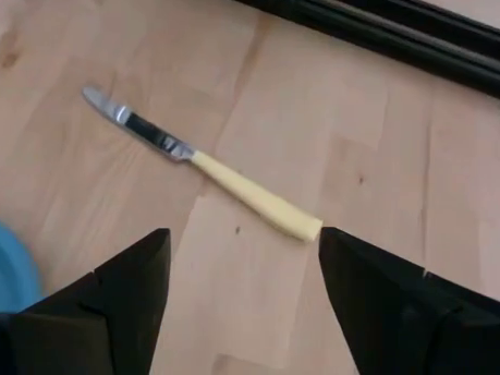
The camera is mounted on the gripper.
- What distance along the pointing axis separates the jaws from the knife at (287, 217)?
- 0.143 metres
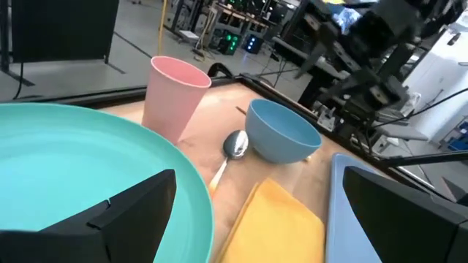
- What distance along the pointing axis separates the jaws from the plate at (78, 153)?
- 0.139 metres
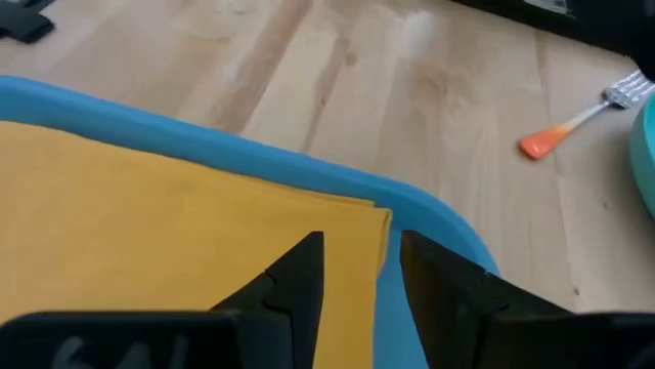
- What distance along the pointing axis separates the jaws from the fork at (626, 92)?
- 0.243 metres
